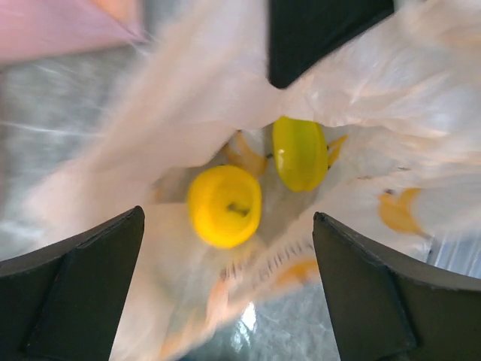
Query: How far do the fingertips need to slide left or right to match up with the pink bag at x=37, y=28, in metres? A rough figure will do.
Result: Left 0.16 metres.
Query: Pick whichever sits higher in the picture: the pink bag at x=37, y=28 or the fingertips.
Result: The pink bag at x=37, y=28.
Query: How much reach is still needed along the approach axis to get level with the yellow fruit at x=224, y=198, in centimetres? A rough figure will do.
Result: Approx. 8 centimetres.
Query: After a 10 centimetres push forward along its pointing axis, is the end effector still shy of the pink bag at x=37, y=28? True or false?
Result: True.
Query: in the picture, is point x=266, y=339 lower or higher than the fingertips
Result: Lower.
